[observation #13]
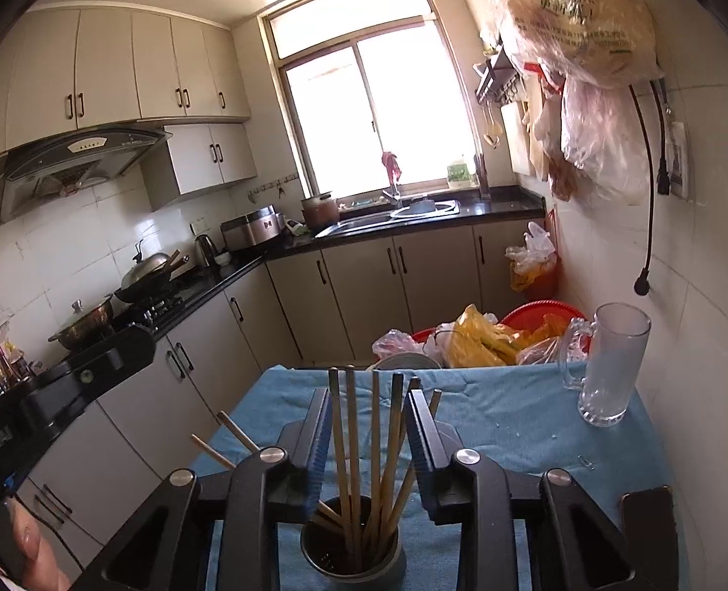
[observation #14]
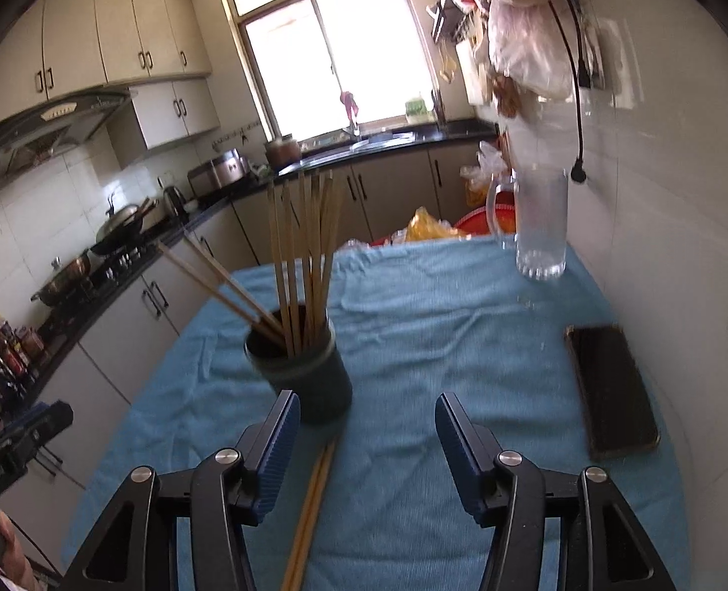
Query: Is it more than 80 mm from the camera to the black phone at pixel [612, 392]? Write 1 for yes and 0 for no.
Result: 1
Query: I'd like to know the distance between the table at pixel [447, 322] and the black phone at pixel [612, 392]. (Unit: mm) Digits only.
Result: 216
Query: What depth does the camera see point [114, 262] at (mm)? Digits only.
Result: 1019
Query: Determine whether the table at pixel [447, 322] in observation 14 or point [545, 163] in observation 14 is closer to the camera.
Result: table at pixel [447, 322] in observation 14
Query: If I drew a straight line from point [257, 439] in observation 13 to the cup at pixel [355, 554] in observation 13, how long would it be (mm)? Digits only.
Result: 301
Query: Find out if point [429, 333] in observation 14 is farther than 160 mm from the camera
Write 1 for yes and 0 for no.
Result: 1
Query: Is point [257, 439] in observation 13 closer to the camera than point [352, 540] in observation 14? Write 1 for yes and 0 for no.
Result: 0
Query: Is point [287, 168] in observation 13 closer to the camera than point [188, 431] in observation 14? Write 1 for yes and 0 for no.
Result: 0
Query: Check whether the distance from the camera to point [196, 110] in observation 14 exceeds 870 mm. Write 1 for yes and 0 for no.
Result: 1
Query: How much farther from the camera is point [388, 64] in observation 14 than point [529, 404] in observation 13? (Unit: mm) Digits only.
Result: 1152
